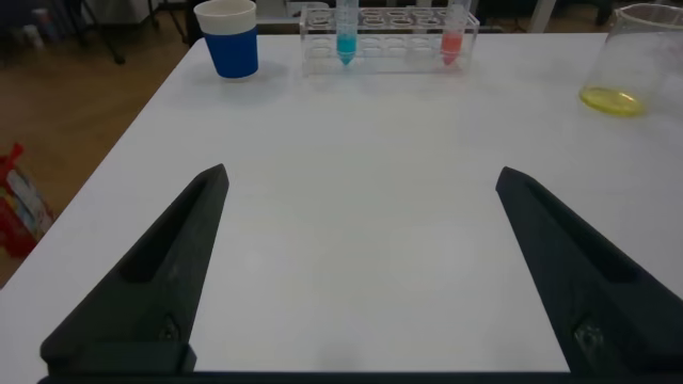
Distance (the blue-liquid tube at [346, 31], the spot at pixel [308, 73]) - 3.0 inches
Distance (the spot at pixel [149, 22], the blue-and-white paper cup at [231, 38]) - 120.0 inches
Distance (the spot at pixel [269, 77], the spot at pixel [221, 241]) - 11.4 inches
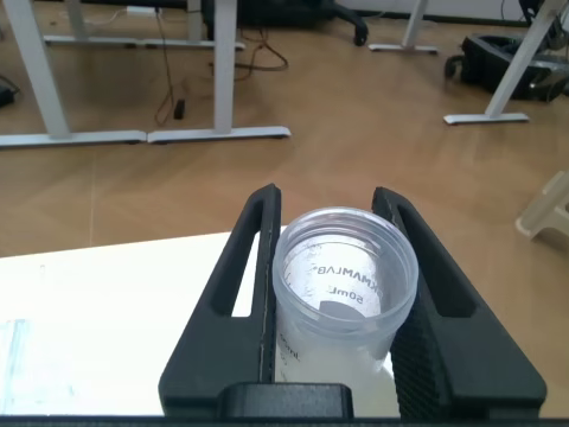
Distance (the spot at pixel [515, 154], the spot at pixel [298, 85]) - 45.5 inches
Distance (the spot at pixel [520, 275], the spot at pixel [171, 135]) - 54.9 inches
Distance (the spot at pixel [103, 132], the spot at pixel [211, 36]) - 47.1 inches
